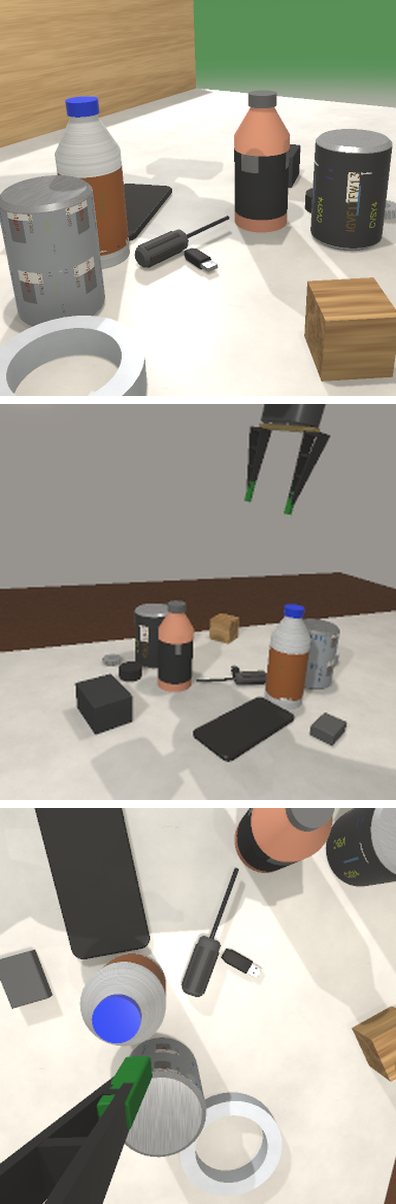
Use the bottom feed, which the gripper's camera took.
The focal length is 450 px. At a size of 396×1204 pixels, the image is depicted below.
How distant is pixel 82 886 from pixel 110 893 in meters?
0.025

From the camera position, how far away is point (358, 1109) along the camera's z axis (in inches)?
19.49

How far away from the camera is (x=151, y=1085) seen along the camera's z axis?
35.7 centimetres

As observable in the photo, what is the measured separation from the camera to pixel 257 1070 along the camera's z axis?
18.80 inches

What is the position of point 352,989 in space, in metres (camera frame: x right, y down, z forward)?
(0.165, -0.018, 0.468)

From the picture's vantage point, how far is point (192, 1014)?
1.514 ft

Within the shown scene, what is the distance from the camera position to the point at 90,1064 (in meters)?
0.464

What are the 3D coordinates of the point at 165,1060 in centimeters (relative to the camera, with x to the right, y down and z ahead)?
(-2.7, 4.6, 38.7)

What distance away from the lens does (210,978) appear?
45.6 cm

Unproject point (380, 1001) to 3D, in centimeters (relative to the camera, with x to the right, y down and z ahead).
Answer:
(19.7, -0.5, 47.2)

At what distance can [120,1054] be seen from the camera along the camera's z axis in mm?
464

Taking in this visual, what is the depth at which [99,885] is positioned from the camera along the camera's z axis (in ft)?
1.392

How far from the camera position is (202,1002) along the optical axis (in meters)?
0.460
